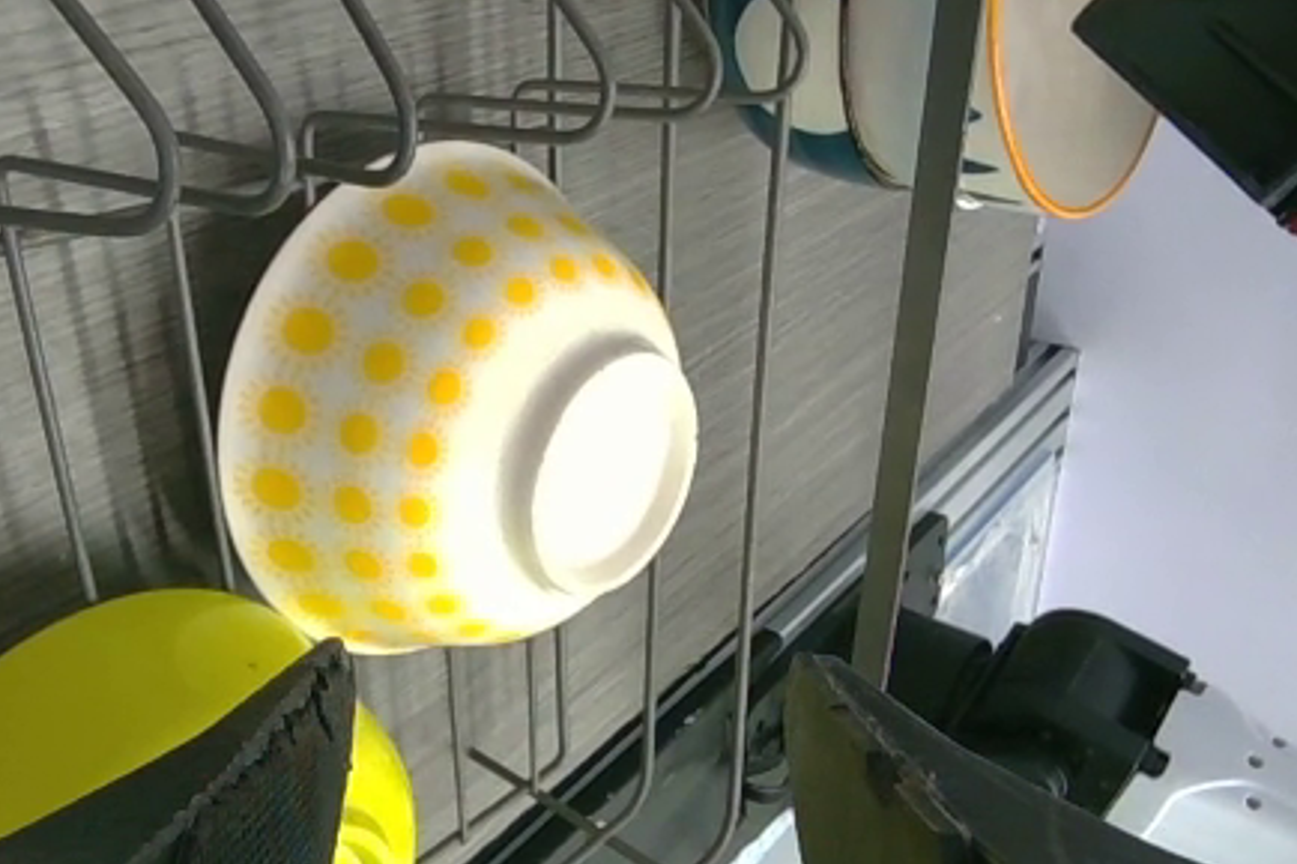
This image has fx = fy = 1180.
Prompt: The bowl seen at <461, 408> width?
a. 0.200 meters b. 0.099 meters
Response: b. 0.099 meters

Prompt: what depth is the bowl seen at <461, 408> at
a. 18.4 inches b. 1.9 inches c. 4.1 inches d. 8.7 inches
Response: d. 8.7 inches

